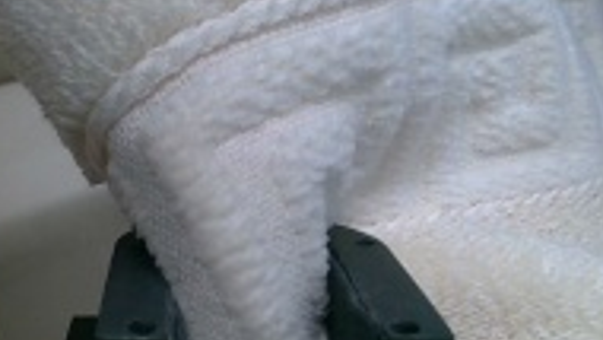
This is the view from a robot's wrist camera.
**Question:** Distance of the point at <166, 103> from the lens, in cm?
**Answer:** approximately 8.2 centimeters

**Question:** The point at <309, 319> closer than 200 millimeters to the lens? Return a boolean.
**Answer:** true

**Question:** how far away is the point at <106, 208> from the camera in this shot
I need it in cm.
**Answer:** approximately 26.4 centimeters

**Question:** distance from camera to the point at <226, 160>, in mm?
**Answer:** approximately 86 millimeters

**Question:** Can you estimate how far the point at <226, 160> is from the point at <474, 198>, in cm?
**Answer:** approximately 5.8 centimeters

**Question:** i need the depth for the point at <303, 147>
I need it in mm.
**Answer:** approximately 94 millimeters

